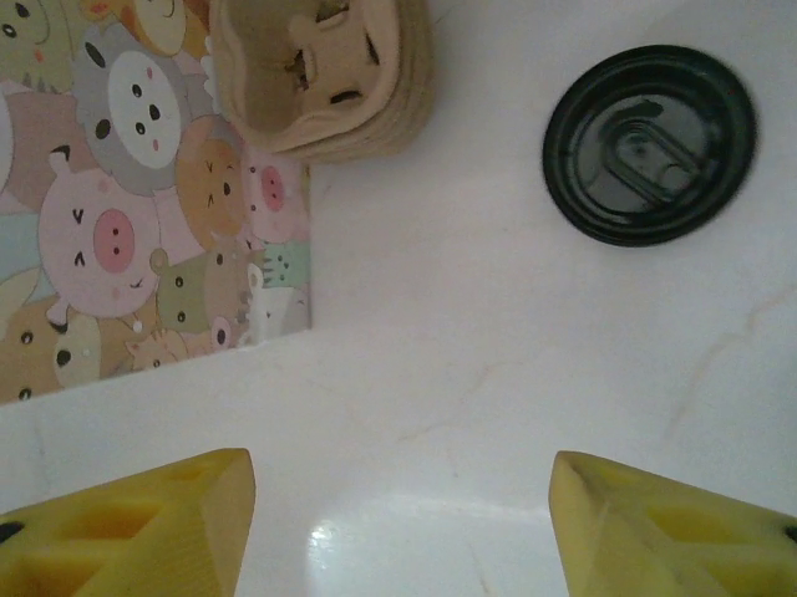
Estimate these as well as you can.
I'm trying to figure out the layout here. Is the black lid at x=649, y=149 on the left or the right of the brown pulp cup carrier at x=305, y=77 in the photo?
right
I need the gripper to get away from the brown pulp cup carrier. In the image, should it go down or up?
down
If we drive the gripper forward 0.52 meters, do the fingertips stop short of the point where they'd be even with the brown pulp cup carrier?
no
